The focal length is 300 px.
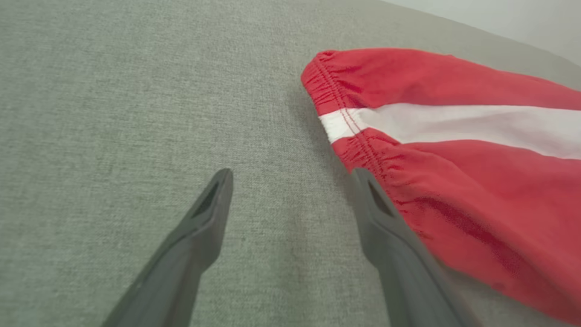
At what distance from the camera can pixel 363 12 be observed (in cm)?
32.3

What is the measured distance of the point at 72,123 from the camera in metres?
0.144

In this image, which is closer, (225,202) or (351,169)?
(225,202)

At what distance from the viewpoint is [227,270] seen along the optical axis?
0.128 m

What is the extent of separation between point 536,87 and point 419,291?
0.681 feet

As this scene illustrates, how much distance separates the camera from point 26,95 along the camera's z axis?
0.478 ft

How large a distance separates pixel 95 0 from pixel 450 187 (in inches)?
10.28

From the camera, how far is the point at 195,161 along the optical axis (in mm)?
150

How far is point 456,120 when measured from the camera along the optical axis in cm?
17.8

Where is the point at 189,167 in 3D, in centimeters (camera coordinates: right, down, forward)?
(-5.1, 0.2, 14.7)

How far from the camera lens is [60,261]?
0.113 m

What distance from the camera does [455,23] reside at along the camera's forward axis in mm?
403

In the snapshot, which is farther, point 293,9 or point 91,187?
point 293,9

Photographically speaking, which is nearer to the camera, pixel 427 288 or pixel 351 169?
pixel 427 288

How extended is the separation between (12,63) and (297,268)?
19.0cm

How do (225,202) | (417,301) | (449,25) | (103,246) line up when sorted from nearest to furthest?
(417,301)
(225,202)
(103,246)
(449,25)

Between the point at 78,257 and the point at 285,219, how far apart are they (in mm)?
91

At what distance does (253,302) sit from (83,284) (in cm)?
6.9

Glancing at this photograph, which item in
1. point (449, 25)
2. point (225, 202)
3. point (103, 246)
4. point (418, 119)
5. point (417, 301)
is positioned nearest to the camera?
point (417, 301)

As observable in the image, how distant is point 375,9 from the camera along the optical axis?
344mm

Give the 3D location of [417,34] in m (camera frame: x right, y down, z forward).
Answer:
(0.142, -0.144, 0.326)

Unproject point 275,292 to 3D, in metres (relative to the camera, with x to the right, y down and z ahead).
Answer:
(-0.007, 0.058, 0.128)

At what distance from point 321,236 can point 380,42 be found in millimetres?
214
